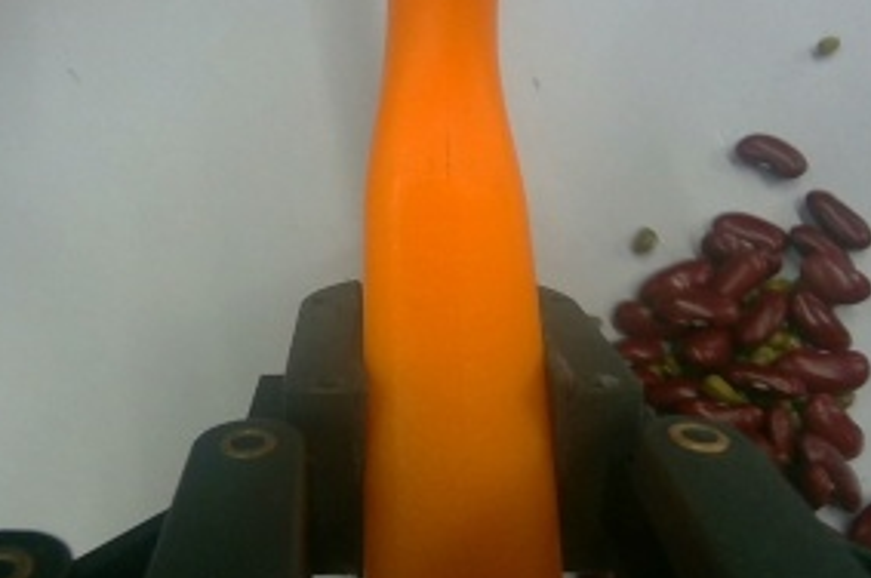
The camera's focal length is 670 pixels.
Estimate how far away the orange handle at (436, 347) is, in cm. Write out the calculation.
True span ~ 2.3 cm
Endpoints: (366, 349), (544, 345)
Span in pixels = sqrt((544 - 366)**2 + (349 - 345)**2) = 178 px
Depth = focal length * true span / span in pixels = 670 * 2.3 / 178 = 8.7 cm
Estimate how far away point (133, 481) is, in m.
0.159
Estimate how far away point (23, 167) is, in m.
0.193
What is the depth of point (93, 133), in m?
0.191
